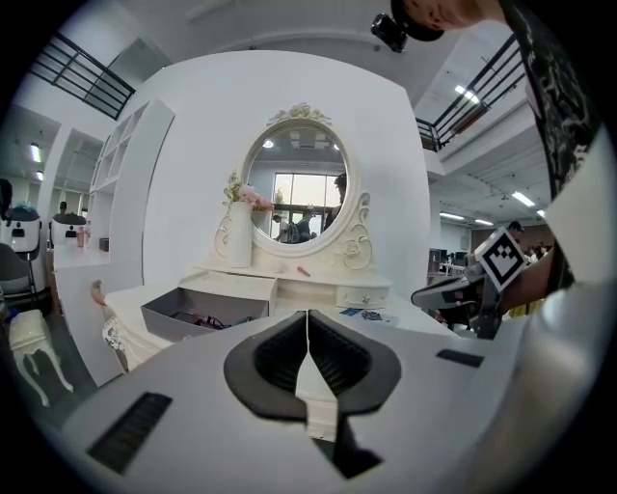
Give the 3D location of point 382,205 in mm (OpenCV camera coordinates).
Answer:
(315, -158, 559)

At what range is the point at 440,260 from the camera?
3129 mm

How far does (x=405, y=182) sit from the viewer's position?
561mm

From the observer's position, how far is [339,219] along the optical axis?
53.9 cm

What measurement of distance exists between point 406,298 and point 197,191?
1115 millimetres

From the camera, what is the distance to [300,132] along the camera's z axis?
58.7 cm

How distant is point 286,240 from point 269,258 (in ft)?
0.330

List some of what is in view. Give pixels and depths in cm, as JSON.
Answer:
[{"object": "open box", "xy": [202, 308], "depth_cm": 30.2}]

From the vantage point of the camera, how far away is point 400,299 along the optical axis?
498 mm

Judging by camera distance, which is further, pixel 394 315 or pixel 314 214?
pixel 314 214

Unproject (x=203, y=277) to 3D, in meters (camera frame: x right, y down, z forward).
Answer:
(-0.302, 0.099, 0.369)

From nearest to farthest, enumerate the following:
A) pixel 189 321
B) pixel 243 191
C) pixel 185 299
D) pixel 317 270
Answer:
pixel 189 321 < pixel 185 299 < pixel 243 191 < pixel 317 270

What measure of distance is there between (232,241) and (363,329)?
509mm

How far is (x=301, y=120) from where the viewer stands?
0.546 m

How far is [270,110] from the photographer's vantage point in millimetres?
560

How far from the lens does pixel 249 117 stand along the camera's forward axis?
0.571m

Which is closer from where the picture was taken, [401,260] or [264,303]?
[264,303]

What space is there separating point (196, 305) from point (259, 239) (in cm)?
32.3
